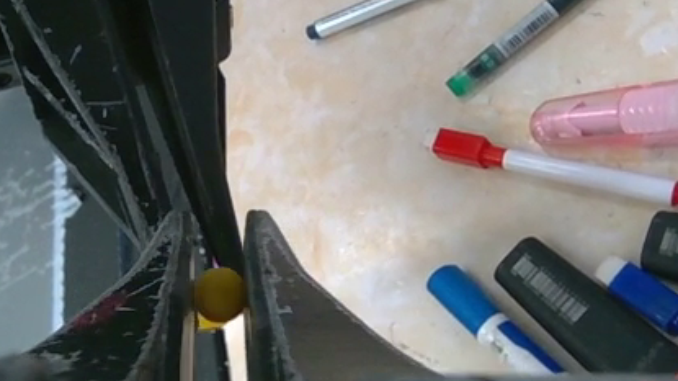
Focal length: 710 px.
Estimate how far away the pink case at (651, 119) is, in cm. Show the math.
Physical span ≈ 2.4 cm
Edge pixels: (650, 83), (653, 145)
Span in the image = √((653 - 650)² + (145 - 83)²) = 62 px
Distance from the camera = focal length · physical span / span in the image = 710 · 2.4 / 62 = 27.5 cm
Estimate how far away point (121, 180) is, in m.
0.154
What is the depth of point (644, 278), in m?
0.249
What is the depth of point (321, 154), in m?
0.383
